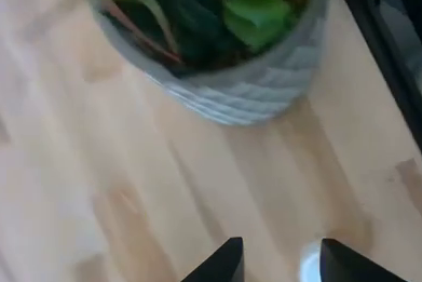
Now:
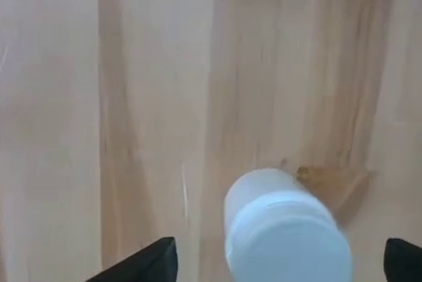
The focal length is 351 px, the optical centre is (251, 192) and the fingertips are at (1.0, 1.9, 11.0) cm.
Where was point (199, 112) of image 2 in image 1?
[263, 233]
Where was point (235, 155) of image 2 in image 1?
[290, 244]
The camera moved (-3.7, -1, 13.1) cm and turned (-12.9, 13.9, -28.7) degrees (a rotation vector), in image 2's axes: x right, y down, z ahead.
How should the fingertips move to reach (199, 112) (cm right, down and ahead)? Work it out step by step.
Match in image 1: (263, 233)
Lens distortion: small
Without the rotation = (263, 233) rotated by (12.9, -13.9, 28.7) degrees = (178, 136)
Disparity in y = 136 - 112 = 24 px
Pixels from centre = 136 - 192 = -56 px
Depth = (focal length * move down - pixels from centre * move ahead) / disparity = (351 * (-1) - (-56) * 13.1) / 24 = (-351 - (-733.6)) / 24 = 382.6 / 24 = 15.9 cm
Right of the camera = (x - centre x) * depth / focal length = (199 - 251) * 15.9 / 351 = -2.4 cm
Down from the camera = (y - centre y) * depth / focal length = (112 - 192) * 15.9 / 351 = -3.6 cm
Offset = (right, down, depth) - fingertips = (-2.4, -3.6, 15.9) - (1.0, 1.9, 11.0) = (-3.4, -5.5, 4.9) cm
Between the fingers? no
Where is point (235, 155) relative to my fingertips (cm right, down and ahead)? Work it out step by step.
Match in image 1: (290, 244)
Lens distortion: small
Without the rotation = (290, 244) rotated by (12.9, -13.9, 28.7) degrees = (197, 159)
Disparity in x = 197 - 235 = -38 px
Pixels from centre = 197 - 251 = -54 px
Depth = (focal length * move right - pixels from centre * move ahead) / disparity = (351 * (-3.7) - (-54) * 13.1) / (-38) = (-1298.7 - (-707.4)) / (-38) = -591.3 / (-38) = 15.6 cm
Right of the camera = (x - centre x) * depth / focal length = (235 - 251) * 15.6 / 351 = -0.7 cm
Down from the camera = (y - centre y) * depth / focal length = (155 - 192) * 15.6 / 351 = -1.6 cm
Offset = (right, down, depth) - fingertips = (-0.7, -1.6, 15.6) - (1.0, 1.9, 11.0) = (-1.7, -3.5, 4.6) cm
Between the fingers? no
